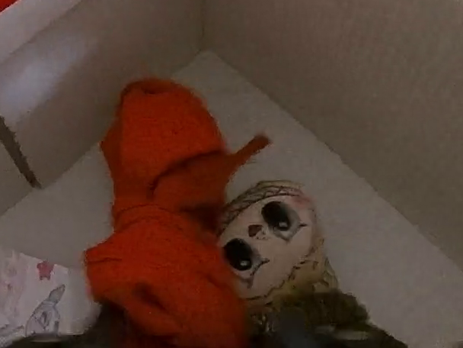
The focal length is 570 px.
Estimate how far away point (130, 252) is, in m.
0.142
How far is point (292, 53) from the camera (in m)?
0.203
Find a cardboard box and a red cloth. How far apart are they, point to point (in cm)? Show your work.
Cardboard box: pixel (437, 145), depth ≈ 17.7 cm
Red cloth: pixel (162, 269), depth ≈ 13.7 cm
Gap across the image ≈ 9.2 cm
Depth gap = 17.7 − 13.7 = 4.0 cm
Straight-line distance = √(gap across the image² + depth gap²) = √(9.2² + 4.0²) = 10.0 cm
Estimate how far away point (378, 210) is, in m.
0.216
